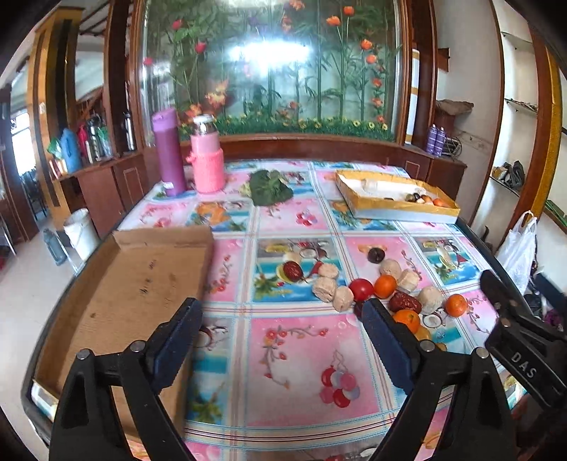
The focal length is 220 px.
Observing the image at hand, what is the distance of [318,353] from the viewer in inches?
7.96

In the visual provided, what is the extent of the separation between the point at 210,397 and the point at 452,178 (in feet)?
6.015

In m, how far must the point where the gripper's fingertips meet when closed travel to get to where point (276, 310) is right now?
0.128

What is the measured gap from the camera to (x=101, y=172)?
105.3 centimetres

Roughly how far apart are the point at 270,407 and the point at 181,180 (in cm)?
51.7

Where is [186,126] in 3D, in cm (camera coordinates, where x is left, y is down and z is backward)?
(62.0, -72.7, -117.5)

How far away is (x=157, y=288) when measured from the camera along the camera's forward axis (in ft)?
0.847

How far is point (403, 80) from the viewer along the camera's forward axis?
3.315 ft

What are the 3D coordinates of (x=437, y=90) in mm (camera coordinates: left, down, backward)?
(-1206, -1150, -1072)

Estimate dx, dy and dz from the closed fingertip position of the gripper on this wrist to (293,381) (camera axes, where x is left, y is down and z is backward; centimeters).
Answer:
(-1.1, 10.2, -4.6)

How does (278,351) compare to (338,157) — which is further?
(338,157)

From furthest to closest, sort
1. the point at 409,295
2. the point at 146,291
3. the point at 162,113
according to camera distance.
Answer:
the point at 162,113, the point at 146,291, the point at 409,295

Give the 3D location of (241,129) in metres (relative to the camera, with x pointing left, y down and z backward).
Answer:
(0.261, -0.696, -1.248)

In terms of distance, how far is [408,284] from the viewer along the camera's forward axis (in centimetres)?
24.8

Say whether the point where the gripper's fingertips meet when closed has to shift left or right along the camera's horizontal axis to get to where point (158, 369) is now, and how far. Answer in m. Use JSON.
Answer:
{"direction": "left", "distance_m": 0.044}

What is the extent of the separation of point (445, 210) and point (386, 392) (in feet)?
1.363

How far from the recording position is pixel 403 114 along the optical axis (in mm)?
1150

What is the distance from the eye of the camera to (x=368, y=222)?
0.408 metres

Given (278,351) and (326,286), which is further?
(326,286)

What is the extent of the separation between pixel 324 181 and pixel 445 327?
453mm

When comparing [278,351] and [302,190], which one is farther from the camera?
[302,190]

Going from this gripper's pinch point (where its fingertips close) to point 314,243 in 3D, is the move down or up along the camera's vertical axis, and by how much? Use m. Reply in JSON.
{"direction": "up", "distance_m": 0.027}

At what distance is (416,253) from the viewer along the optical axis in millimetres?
331

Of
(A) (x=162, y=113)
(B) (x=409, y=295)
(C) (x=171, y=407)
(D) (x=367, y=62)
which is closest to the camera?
(C) (x=171, y=407)

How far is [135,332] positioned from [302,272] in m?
0.237

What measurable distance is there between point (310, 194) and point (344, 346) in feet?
1.207

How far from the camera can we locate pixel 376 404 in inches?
5.88
